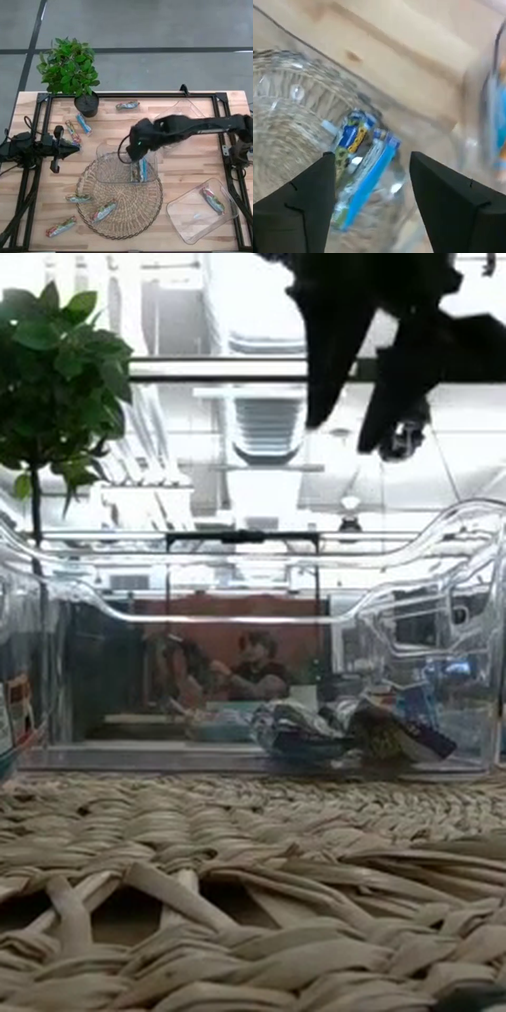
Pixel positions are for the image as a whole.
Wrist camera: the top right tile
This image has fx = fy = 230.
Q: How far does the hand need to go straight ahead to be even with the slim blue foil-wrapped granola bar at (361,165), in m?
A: 0.134 metres.
